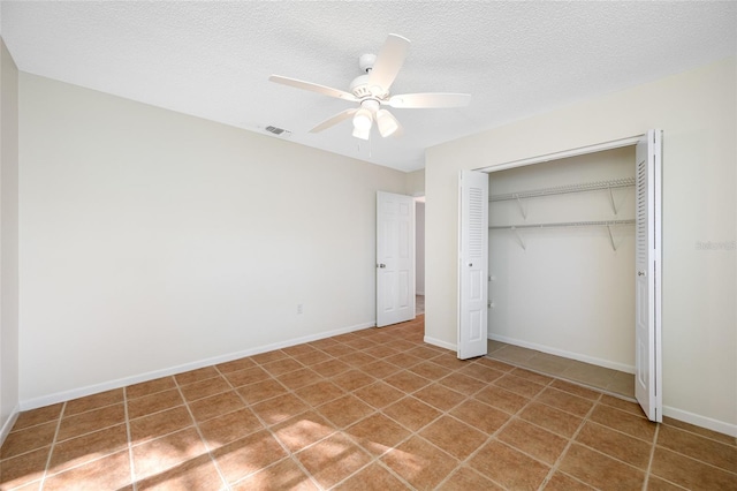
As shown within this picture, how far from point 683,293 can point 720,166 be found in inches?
37.8

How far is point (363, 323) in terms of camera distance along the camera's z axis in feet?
16.1

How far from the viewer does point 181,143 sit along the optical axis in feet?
10.5

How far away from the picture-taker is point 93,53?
2227mm

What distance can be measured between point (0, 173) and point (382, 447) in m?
3.15

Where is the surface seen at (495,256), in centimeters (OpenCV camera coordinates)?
(180, 15, 434)

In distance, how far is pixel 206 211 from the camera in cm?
339

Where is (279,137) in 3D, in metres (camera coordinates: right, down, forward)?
(-1.14, -1.37, 3.91)

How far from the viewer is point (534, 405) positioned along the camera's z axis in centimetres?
259

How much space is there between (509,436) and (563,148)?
8.60 ft

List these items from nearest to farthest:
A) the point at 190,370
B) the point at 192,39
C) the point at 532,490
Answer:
the point at 532,490 → the point at 192,39 → the point at 190,370

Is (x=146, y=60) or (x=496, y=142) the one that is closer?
(x=146, y=60)

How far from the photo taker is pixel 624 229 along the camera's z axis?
323 centimetres

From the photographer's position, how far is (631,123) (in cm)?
264

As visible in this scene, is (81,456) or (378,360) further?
(378,360)

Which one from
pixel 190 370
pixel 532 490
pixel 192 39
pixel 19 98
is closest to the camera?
pixel 532 490

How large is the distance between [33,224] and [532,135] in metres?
4.60

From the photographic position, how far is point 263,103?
9.72 feet

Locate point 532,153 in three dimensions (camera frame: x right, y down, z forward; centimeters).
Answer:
(172, -96, 322)

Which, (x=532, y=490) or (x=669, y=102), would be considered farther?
(x=669, y=102)

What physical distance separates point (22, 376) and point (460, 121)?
15.0 ft

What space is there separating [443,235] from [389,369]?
5.97ft

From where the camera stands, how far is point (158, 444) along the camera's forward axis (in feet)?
6.85
